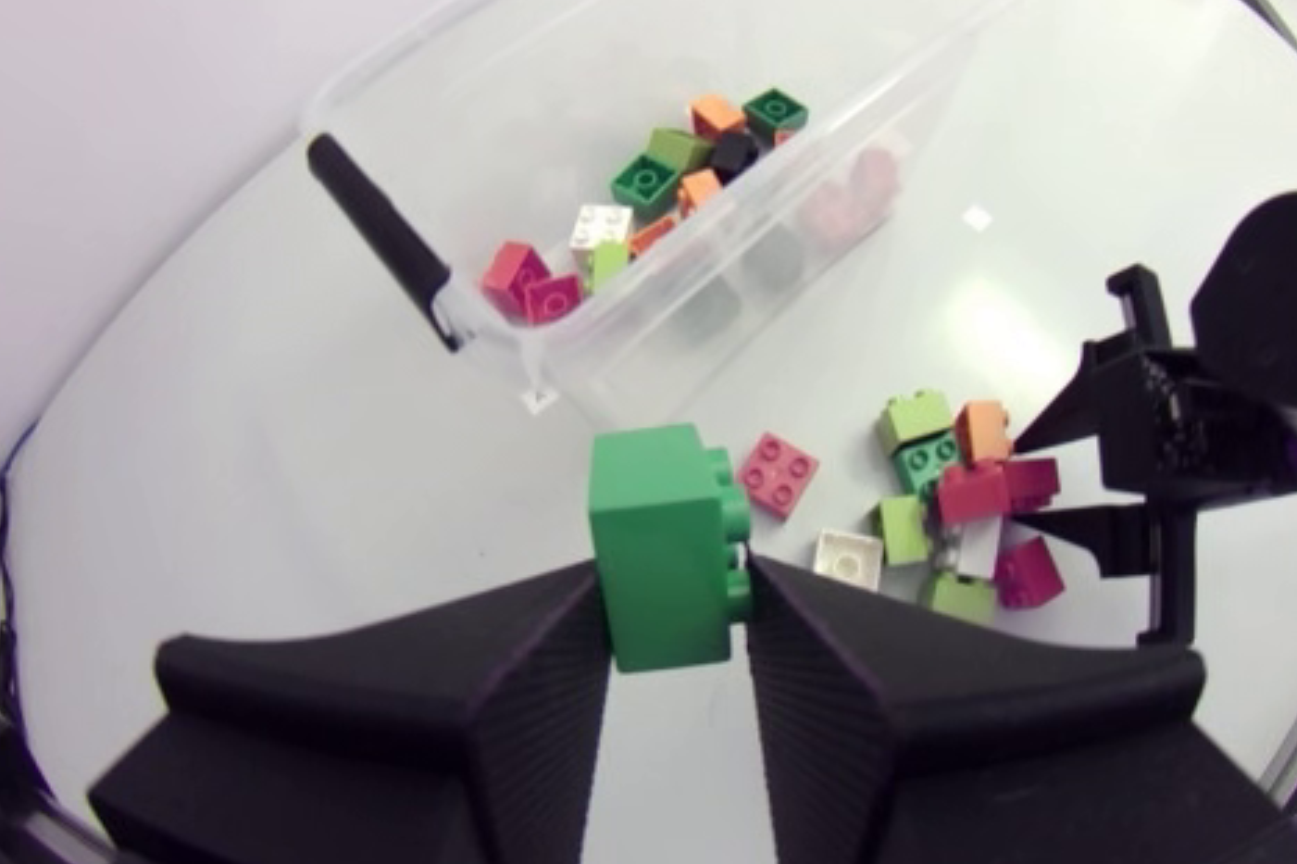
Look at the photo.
1. how long is the brick @ column 665, row 540 actually, not in the image
Answer in cm. Answer in JSON.
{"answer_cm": 4.3}
